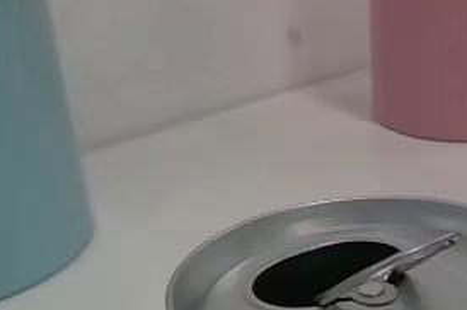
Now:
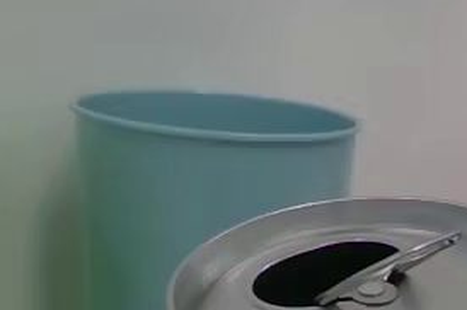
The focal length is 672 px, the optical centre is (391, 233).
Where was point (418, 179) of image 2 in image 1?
out of view
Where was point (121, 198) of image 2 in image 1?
out of view
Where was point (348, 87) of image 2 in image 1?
out of view
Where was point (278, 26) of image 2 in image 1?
out of view
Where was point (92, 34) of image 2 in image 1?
out of view
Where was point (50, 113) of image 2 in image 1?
out of view
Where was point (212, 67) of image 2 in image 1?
out of view
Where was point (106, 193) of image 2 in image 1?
out of view
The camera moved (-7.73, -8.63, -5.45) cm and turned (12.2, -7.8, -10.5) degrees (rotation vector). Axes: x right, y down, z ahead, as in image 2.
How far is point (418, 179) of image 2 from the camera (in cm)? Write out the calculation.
Same point in image 1: out of view, so can't triangulate
Depth: about 63.1 cm
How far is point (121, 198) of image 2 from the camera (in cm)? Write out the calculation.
Same point in image 1: out of view, so can't triangulate
Depth: about 33.6 cm
